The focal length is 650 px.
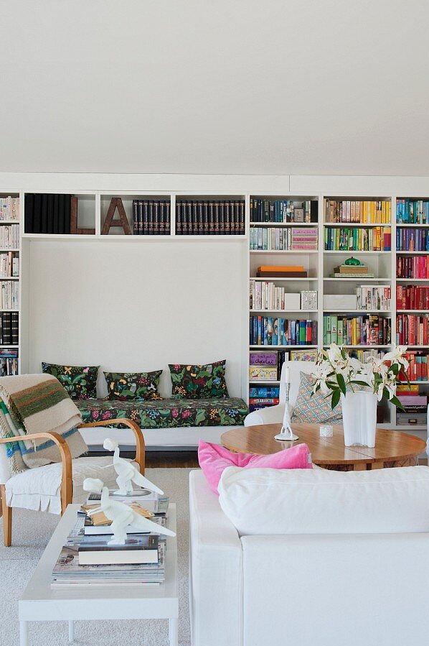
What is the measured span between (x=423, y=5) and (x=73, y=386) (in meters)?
4.42

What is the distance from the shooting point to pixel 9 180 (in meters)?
5.78

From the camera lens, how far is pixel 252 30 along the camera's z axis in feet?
10.5

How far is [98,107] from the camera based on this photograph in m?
4.22

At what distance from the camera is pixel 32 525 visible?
13.0ft

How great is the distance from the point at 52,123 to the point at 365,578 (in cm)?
380

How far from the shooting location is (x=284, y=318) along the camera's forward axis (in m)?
6.28

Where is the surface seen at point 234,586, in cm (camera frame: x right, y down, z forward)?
(5, 66, 166)

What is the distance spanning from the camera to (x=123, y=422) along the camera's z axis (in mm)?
3844

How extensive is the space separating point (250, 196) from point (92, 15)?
10.2 ft

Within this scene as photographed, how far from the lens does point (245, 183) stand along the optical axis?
5.90 metres

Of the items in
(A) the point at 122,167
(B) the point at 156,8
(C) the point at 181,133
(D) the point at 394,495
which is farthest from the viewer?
(A) the point at 122,167

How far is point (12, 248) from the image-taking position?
229 inches

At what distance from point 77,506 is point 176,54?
2349mm

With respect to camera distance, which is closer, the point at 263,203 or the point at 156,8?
the point at 156,8

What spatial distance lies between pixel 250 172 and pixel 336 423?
96.2 inches

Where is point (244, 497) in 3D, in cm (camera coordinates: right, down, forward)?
(8, 47, 176)

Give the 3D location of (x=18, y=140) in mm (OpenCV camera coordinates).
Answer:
(-1489, -1383, 4891)

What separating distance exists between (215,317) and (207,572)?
484 centimetres

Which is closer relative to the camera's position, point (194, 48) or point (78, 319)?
point (194, 48)

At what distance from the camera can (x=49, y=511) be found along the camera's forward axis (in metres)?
3.41

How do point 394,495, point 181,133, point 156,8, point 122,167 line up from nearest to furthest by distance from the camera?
point 394,495, point 156,8, point 181,133, point 122,167

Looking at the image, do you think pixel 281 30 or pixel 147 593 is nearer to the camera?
pixel 147 593
